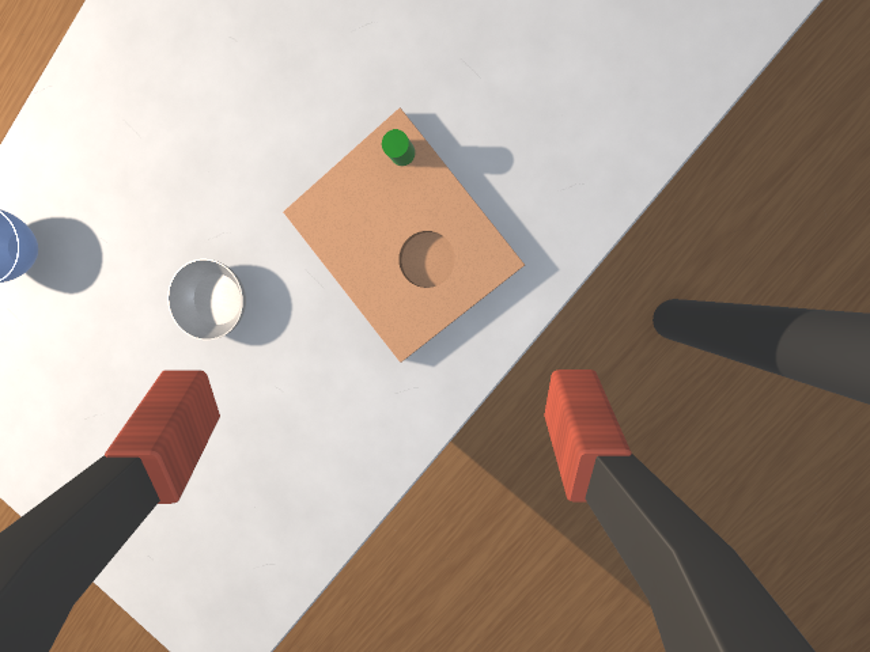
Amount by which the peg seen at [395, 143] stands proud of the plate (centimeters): 3.2 cm
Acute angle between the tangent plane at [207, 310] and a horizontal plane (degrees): 1°
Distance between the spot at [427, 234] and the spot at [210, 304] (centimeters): 24.7 cm
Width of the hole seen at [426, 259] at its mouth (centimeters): 5.5 cm
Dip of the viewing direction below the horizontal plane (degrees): 81°
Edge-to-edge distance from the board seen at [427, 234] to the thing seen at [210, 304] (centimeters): 7.8 cm
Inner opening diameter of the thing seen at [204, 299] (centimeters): 8.1 cm
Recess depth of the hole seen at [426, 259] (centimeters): 1.4 cm
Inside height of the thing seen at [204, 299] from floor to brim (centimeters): 2.2 cm
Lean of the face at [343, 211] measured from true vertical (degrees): 90°
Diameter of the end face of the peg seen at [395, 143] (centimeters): 2.5 cm
